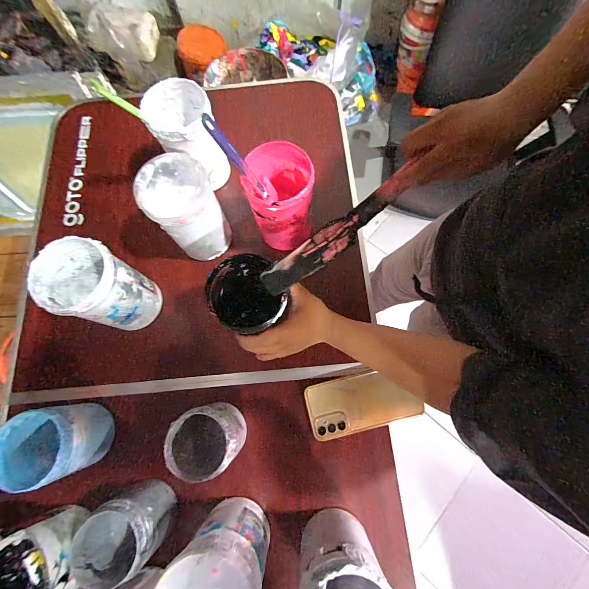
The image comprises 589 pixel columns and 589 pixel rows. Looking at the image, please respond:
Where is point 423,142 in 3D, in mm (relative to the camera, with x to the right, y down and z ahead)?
(502, -592, 1151)

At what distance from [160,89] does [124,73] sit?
44.60 inches

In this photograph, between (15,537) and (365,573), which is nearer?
(365,573)

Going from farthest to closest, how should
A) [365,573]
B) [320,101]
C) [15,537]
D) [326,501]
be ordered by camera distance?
[320,101]
[326,501]
[15,537]
[365,573]

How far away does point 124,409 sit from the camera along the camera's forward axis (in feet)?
1.473

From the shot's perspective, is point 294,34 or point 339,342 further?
point 294,34

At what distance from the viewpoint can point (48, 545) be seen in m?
0.342

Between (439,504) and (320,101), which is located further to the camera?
(439,504)

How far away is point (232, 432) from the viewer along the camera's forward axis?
1.204 ft

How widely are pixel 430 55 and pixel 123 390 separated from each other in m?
1.492

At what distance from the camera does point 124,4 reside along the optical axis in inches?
50.63

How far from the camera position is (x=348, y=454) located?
433 mm

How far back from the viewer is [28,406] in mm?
447

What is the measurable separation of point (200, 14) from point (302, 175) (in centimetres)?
147.5

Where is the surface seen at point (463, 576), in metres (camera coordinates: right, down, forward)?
(0.582, 0.972, 1.020)

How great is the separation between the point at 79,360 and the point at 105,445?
14.6 cm

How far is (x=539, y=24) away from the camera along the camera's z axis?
102.8 centimetres

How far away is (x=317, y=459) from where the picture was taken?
0.430m

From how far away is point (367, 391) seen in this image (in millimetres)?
437

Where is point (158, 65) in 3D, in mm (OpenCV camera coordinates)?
(-611, -1029, 1330)

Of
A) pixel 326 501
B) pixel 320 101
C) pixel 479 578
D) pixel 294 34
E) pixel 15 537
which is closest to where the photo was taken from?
pixel 15 537

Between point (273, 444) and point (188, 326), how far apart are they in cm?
22.4

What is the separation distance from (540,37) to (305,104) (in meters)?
1.091
